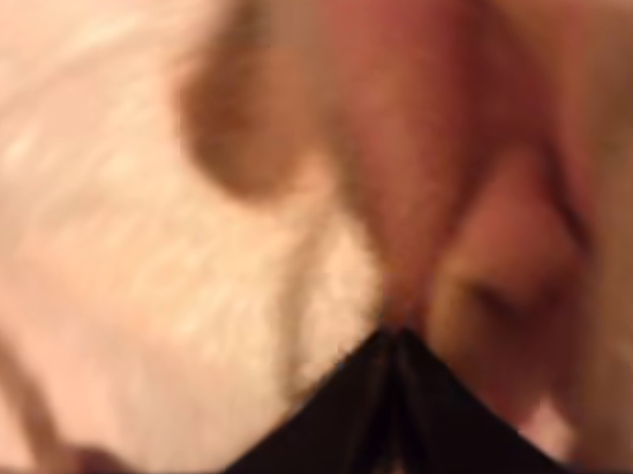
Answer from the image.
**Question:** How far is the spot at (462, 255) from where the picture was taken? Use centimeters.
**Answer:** Estimated at 14.2 centimeters.

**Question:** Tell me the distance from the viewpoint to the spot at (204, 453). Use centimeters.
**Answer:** Roughly 12.3 centimeters from the viewpoint.

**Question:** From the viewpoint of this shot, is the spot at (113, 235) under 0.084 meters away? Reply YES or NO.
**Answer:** NO

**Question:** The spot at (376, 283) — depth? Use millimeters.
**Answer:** The spot at (376, 283) sits about 133 millimeters away.

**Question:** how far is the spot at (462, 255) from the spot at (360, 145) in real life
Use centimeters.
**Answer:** That's roughly 3.4 centimeters.

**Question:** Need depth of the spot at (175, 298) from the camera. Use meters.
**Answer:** Maybe 0.127 meters.

